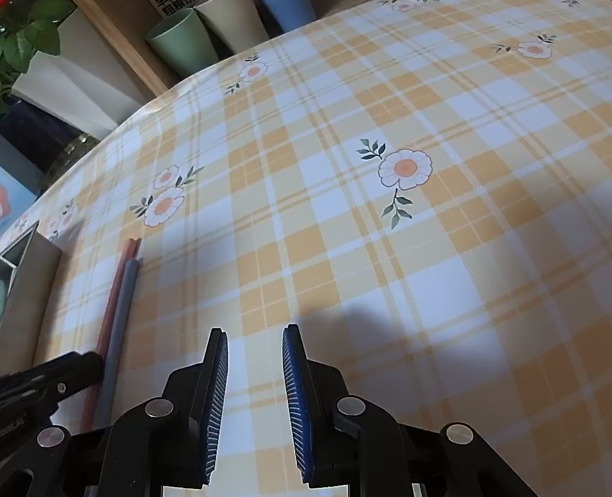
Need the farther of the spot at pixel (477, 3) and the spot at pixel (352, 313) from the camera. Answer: The spot at pixel (477, 3) lies farther out.
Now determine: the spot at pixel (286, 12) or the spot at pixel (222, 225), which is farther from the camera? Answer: The spot at pixel (286, 12) is further away.
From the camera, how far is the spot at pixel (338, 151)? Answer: 8.3in, roughly.
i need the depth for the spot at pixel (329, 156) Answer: 8.3in, roughly.
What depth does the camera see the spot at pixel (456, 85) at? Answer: Roughly 8.1in.
